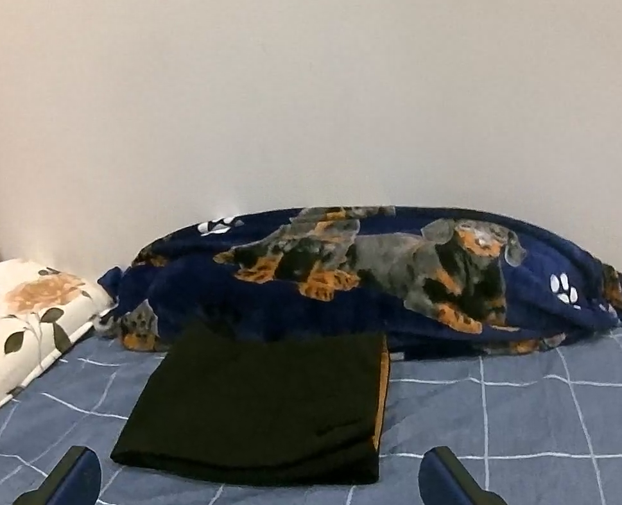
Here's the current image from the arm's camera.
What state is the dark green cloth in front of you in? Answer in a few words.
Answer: Folded and lying flat
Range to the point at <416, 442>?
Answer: 37.1 centimeters
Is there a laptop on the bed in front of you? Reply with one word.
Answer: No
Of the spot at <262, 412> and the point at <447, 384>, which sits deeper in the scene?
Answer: the point at <447, 384>
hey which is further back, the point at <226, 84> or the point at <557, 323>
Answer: the point at <226, 84>
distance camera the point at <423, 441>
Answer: 37.3 centimeters
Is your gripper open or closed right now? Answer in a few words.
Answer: It is open
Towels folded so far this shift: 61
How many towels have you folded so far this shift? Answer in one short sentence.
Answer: I have folded 61 towels so far this shift.
